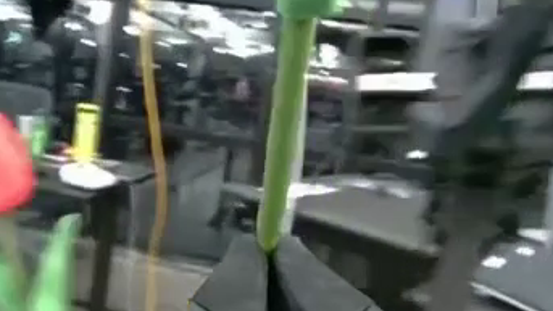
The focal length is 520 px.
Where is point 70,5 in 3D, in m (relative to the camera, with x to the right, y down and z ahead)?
(-1.274, -0.926, 3.115)

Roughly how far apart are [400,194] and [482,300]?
17.45 inches

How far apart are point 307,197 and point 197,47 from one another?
2414 millimetres

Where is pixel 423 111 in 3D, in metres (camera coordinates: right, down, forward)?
(0.073, -0.022, 0.275)

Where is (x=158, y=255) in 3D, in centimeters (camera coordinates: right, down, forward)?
(-77.0, 64.9, 331.8)

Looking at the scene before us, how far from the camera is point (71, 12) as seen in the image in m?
3.122

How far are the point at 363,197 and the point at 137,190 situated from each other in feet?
3.668

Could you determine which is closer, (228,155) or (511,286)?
(511,286)

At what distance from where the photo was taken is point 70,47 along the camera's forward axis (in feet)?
10.351

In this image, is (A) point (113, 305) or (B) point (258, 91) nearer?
(A) point (113, 305)

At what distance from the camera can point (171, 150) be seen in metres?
3.354

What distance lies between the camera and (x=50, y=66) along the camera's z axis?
3.157 metres

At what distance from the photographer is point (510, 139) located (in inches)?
11.00

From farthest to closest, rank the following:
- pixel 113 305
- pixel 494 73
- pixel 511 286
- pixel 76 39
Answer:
pixel 76 39, pixel 113 305, pixel 511 286, pixel 494 73

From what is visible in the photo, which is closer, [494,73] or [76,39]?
[494,73]

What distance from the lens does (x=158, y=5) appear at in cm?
323.0

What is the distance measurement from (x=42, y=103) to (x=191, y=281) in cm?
134.0

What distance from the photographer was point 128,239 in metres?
2.978

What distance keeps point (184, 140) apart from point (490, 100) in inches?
125.04

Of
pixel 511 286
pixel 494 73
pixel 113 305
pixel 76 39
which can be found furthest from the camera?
pixel 76 39

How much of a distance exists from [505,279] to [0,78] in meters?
3.157

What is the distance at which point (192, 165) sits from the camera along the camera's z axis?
3.371m

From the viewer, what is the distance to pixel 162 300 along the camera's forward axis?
262.4 cm
